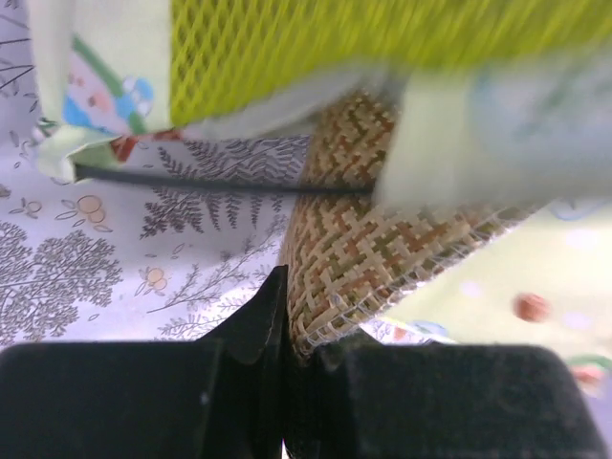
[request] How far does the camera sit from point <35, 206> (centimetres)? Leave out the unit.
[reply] 18.2
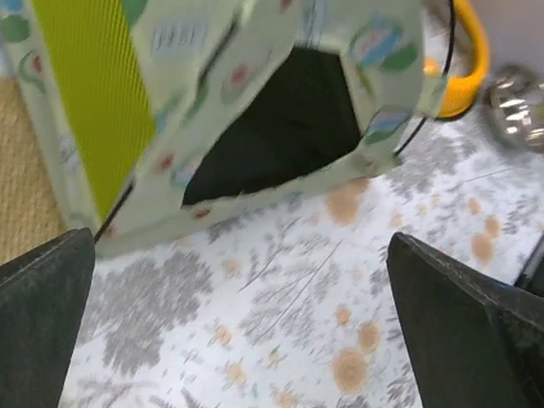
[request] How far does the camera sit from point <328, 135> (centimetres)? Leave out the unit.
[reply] 47.3
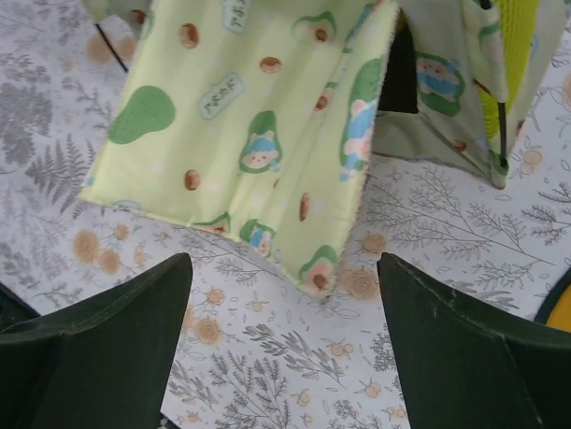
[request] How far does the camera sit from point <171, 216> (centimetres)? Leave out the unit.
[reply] 30.7
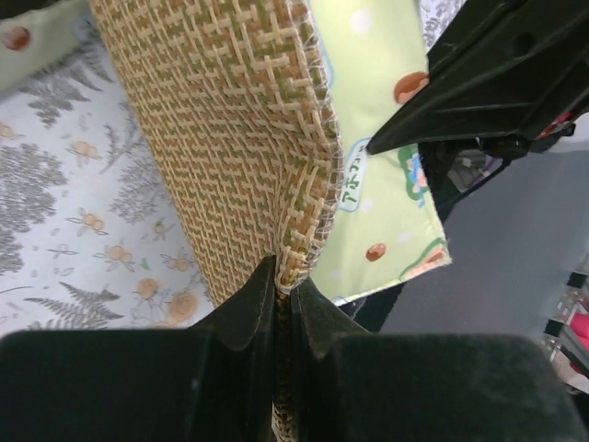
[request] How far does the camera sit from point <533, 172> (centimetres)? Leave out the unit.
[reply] 60.3
